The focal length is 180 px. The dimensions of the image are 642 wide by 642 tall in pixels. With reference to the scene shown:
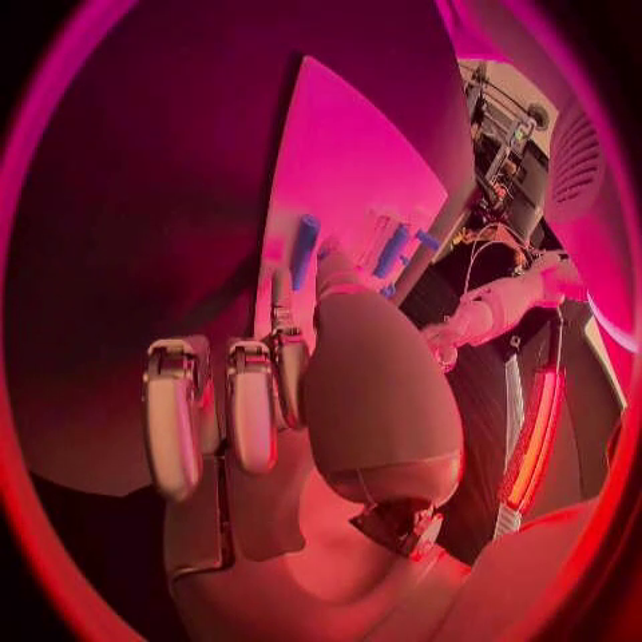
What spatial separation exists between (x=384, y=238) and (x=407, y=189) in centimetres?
6.1

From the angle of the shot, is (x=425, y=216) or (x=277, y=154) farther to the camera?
(x=425, y=216)

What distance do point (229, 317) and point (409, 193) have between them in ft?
0.77

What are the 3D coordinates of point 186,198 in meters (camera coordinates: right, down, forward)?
(-0.062, -0.046, 0.065)

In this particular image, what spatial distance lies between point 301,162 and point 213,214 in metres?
0.06

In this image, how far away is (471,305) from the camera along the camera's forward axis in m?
0.35

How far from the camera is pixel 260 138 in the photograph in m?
0.07

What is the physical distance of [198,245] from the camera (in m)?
0.08

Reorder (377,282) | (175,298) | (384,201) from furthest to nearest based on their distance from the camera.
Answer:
(377,282) → (384,201) → (175,298)

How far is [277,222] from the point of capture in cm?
10.8

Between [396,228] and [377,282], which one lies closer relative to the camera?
[396,228]

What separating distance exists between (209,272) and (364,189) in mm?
133

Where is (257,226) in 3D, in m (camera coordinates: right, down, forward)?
(-0.038, -0.047, 0.104)

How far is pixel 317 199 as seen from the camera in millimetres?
117

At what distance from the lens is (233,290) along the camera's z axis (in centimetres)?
12.4

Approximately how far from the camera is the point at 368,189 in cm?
14.1

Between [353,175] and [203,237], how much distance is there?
11.1 cm

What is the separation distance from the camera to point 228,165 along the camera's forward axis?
68 mm

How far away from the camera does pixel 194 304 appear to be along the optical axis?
0.350ft

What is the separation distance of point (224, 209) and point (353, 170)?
95mm

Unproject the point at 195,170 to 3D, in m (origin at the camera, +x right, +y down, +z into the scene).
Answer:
(-0.055, -0.054, 0.059)

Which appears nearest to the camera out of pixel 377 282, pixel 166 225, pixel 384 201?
pixel 166 225
